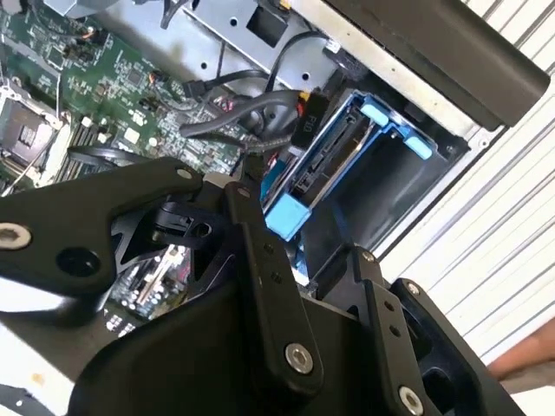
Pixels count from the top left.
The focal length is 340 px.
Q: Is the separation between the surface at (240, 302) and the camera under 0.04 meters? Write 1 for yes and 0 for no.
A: 0
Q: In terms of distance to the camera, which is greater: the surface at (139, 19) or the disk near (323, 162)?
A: The surface at (139, 19) is deeper.
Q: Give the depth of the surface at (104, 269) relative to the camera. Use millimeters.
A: It's about 64 millimeters away.
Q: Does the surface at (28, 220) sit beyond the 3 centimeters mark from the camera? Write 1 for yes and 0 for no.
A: 1
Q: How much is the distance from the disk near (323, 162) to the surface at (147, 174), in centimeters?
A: Roughly 13.2 centimeters in a straight line.
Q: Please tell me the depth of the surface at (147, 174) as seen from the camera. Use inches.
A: That's 3.8 inches.
